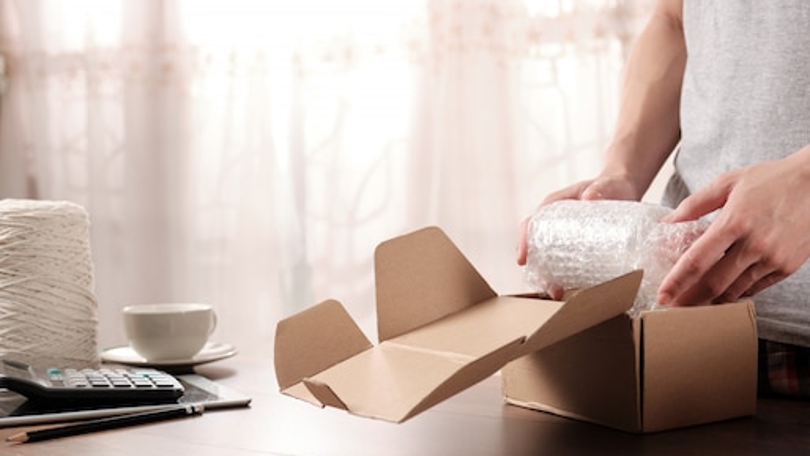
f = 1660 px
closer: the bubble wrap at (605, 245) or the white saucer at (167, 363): the bubble wrap
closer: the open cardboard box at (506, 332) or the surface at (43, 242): the open cardboard box at (506, 332)
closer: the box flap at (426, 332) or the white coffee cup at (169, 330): the box flap
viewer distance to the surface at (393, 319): 138.1 cm
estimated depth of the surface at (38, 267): 160.2 cm
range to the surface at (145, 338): 166.6 cm
